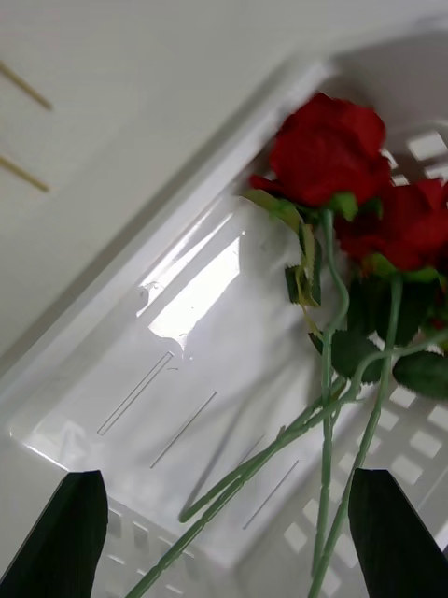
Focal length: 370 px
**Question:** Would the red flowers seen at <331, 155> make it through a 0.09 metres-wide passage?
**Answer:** Yes.

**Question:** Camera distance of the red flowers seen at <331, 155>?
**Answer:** Approximately 0.208 metres.

